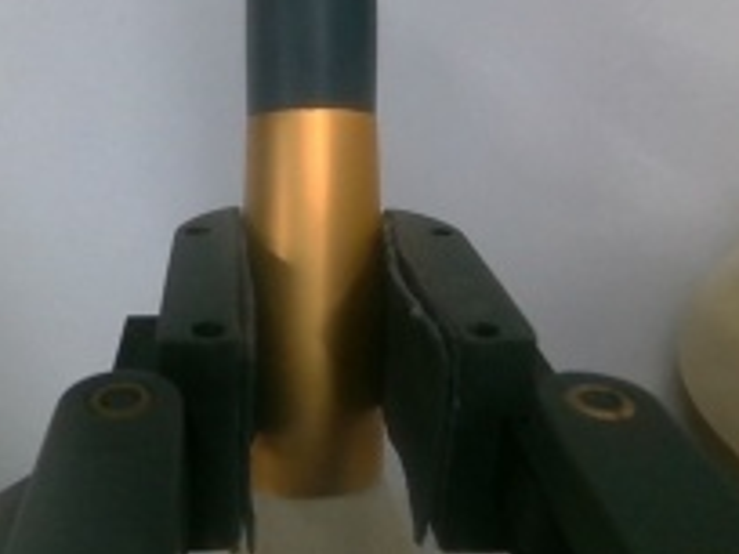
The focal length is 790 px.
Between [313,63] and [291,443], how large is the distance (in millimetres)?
42

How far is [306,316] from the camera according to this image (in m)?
0.087

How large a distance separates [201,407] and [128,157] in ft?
0.339

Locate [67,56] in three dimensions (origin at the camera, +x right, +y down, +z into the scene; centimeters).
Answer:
(-6.8, -5.0, 16.7)

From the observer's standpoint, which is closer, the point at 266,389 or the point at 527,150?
the point at 266,389

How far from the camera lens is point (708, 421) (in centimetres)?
15.1

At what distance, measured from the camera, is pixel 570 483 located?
0.214ft

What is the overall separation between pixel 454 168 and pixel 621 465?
4.14 inches

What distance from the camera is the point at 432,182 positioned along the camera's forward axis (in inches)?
6.42

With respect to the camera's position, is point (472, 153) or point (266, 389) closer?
point (266, 389)

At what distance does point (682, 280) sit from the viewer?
0.161m

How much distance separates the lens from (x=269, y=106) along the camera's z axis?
0.265ft

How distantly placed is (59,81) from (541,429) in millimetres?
138

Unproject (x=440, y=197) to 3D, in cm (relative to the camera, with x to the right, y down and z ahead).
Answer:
(1.4, -1.6, 16.3)

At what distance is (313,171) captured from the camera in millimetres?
82

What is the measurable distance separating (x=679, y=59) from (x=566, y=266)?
51 millimetres

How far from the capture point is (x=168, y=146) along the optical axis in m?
0.163

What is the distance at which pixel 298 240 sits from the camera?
84 mm

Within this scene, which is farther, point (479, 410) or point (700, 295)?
point (700, 295)

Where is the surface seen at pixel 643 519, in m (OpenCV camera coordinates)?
(0.019, 0.017, 0.060)

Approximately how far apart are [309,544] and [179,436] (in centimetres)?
8.0
